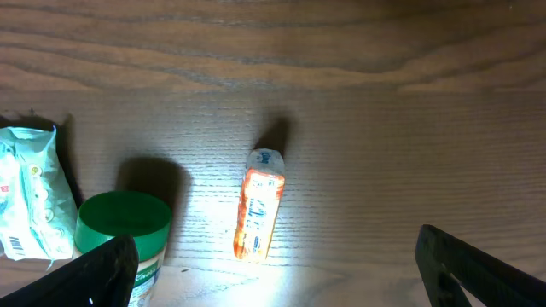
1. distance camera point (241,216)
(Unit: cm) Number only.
19.7
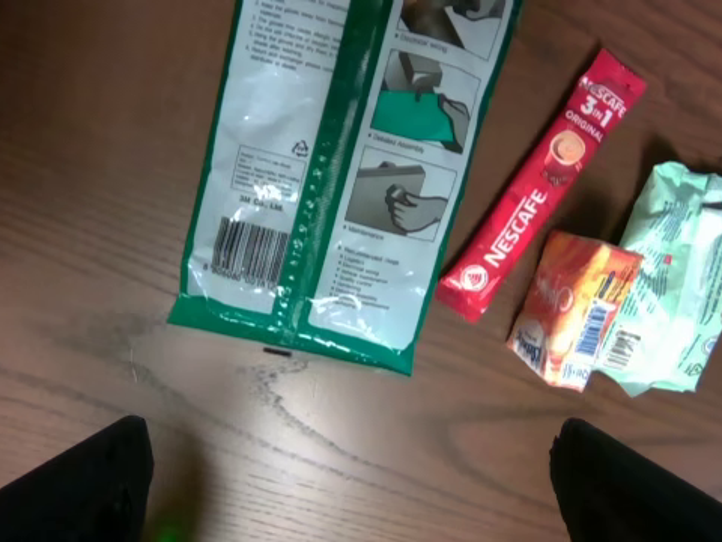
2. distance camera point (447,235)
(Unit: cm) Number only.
26.3
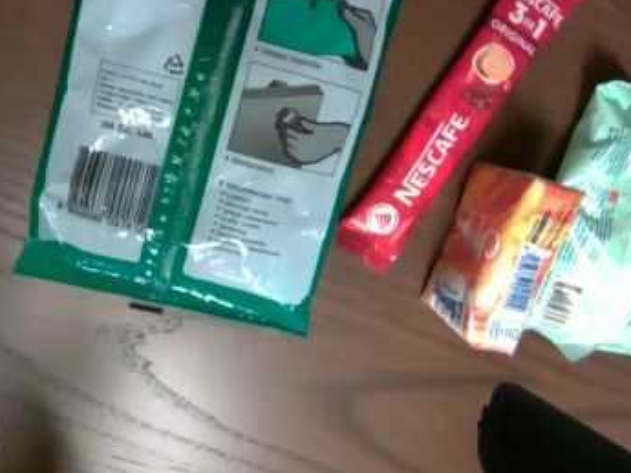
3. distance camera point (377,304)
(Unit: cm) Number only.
30.4
